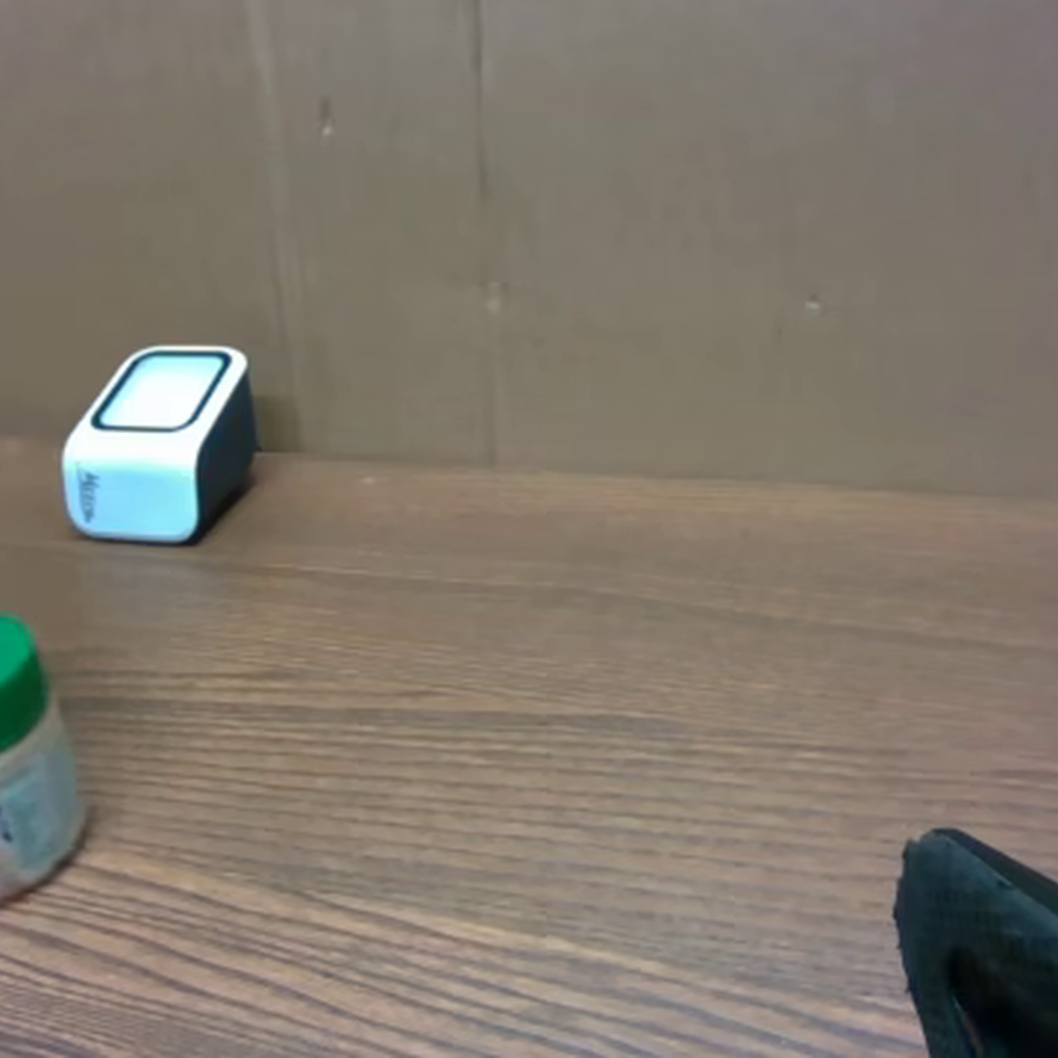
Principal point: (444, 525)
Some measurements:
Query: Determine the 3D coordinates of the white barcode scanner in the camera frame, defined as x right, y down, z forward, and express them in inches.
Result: (-6.5, -1.9, 22.0)
